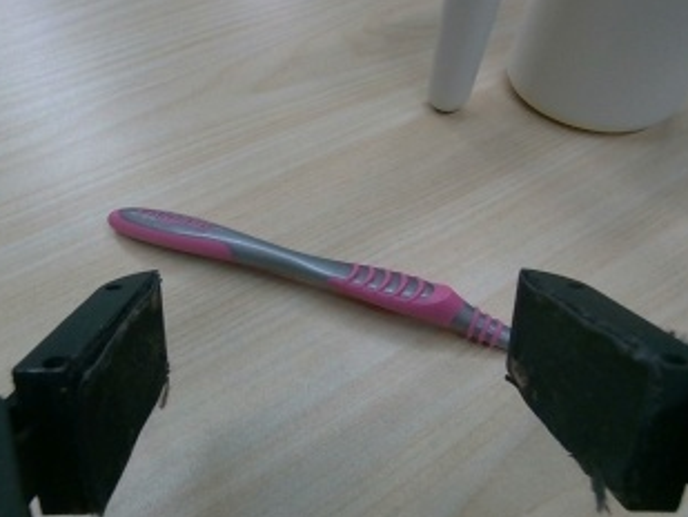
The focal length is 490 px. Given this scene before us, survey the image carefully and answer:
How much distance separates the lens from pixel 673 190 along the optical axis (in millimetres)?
192

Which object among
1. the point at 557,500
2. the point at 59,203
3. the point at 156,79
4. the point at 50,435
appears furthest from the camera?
the point at 156,79

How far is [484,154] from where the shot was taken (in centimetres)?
19.7

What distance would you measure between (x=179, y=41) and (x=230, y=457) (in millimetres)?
202

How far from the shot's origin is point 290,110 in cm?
20.6

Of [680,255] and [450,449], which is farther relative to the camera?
[680,255]

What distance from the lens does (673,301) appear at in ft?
0.53

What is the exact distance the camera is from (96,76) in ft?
0.69

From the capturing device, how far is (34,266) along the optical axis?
0.15 m

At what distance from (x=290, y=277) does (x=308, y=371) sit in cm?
3.1

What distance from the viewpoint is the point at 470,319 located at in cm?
14.3

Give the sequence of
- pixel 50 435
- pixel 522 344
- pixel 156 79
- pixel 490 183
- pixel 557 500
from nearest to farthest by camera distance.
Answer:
pixel 50 435 → pixel 522 344 → pixel 557 500 → pixel 490 183 → pixel 156 79

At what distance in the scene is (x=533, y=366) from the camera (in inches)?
3.68

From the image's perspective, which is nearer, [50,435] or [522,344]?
[50,435]

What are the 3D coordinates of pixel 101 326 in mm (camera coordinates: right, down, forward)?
(-37, 10, 71)

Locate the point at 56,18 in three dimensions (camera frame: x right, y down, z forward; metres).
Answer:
(-0.151, -0.126, 0.240)

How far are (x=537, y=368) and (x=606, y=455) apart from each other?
0.76 inches

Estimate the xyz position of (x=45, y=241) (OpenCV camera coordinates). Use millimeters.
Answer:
(-101, -6, 155)

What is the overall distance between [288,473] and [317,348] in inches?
1.38

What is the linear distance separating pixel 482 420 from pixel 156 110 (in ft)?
0.56

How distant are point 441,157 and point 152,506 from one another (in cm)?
15.4

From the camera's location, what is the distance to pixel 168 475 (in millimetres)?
116
